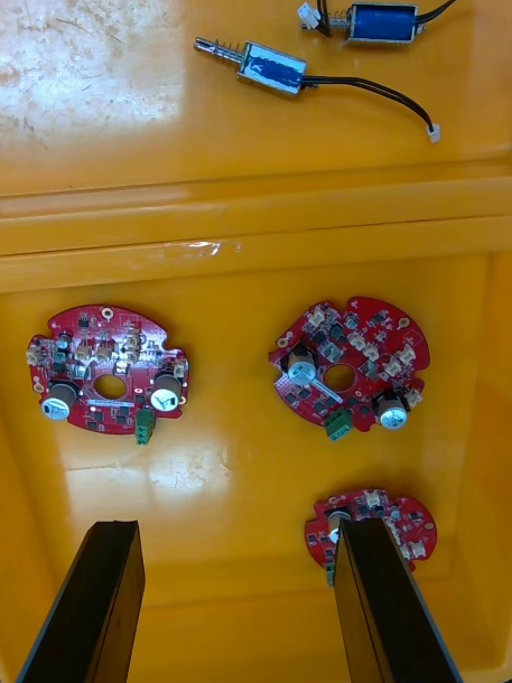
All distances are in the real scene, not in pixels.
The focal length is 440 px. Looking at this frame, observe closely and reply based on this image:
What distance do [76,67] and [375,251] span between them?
0.547ft

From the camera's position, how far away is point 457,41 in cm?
21.1

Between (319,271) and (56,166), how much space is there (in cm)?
15.0

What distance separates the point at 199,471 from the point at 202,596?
11.7cm

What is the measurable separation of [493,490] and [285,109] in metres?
0.258

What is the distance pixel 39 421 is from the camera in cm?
27.4

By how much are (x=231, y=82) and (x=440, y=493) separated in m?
0.295

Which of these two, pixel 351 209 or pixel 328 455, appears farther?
pixel 328 455

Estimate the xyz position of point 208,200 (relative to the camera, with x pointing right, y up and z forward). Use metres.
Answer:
(-0.019, 0.056, 0.174)

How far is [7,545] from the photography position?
270 millimetres

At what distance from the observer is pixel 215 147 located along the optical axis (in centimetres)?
22.1

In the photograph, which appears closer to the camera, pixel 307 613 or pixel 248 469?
pixel 248 469

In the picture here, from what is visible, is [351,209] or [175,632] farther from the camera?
[175,632]

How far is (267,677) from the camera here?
0.305 m

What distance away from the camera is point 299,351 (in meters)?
0.253

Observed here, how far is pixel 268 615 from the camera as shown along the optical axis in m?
0.335

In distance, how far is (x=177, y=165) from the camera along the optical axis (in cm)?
22.3

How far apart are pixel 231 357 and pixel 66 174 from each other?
0.441ft

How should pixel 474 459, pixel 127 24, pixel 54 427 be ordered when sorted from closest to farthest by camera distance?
pixel 127 24 < pixel 54 427 < pixel 474 459

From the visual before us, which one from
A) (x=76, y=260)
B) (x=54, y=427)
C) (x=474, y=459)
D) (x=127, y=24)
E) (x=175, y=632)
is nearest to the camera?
(x=76, y=260)

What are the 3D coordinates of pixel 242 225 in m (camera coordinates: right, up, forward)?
(-0.005, 0.046, 0.174)

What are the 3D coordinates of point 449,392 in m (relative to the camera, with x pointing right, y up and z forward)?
(0.124, -0.032, 0.285)

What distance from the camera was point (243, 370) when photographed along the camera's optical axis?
26.8 cm
